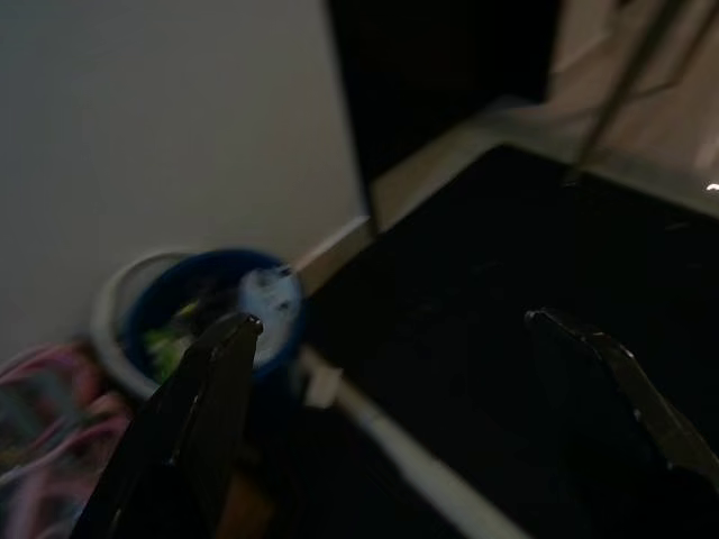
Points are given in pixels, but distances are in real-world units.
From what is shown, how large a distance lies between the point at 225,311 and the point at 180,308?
8.2 centimetres

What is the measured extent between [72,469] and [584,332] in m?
0.680

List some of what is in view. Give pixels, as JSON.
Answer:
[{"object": "bin", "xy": [214, 314]}]

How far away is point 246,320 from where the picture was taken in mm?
102

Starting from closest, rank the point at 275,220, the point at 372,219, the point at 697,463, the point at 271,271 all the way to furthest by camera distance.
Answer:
the point at 697,463 < the point at 271,271 < the point at 275,220 < the point at 372,219

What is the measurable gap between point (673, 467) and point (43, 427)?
0.739m

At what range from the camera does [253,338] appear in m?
0.107

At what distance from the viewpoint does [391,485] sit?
84.3 cm

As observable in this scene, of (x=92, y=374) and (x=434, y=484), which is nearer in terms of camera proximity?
(x=92, y=374)

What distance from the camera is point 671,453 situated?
65 millimetres

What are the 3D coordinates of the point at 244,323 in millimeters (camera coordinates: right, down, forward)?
(-26, 12, 100)

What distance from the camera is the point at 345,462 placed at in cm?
87.9

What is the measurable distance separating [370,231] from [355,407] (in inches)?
18.38

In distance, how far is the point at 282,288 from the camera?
794mm

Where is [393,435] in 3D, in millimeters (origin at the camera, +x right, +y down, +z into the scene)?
(55, 325, 901)

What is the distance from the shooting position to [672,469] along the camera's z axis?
0.064 metres

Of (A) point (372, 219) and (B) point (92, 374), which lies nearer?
(B) point (92, 374)

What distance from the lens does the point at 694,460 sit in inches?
2.51
